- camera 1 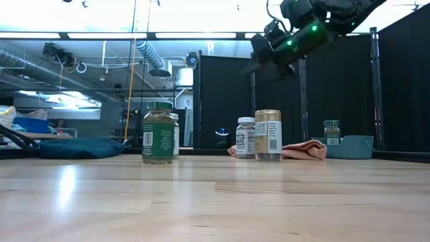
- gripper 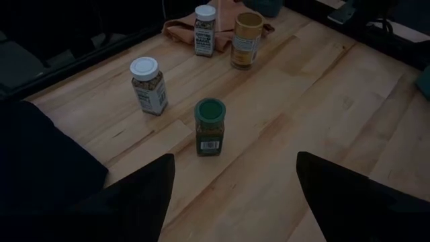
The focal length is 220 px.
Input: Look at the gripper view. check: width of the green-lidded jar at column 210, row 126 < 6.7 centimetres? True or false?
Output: true
